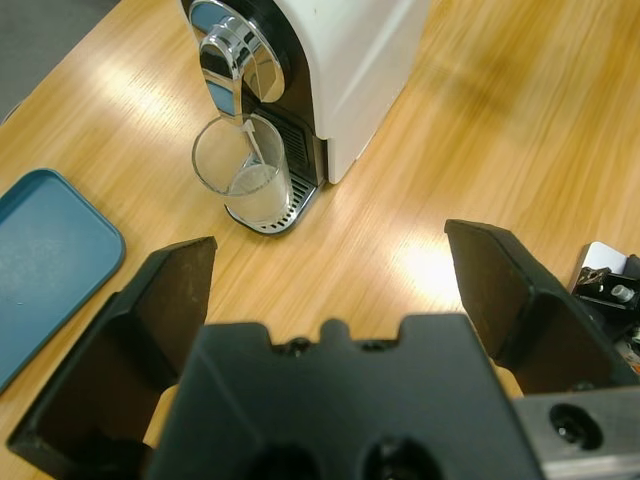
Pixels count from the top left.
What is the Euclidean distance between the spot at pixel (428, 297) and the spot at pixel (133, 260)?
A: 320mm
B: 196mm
A
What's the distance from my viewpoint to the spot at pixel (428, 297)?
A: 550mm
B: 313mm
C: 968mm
B
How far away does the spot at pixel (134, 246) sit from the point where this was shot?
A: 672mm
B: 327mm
B
